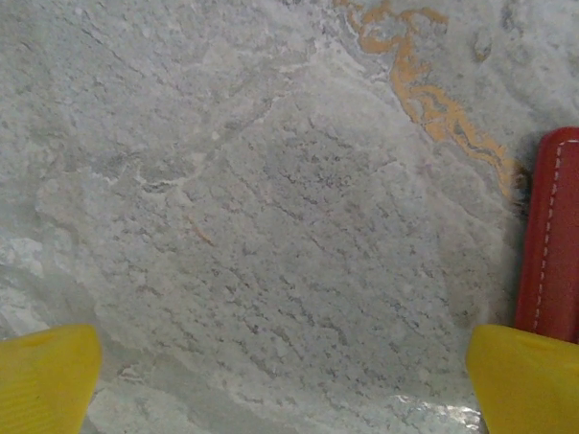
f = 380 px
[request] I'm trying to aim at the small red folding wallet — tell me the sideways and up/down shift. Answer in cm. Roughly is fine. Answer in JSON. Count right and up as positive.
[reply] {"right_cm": 6, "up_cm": 1}
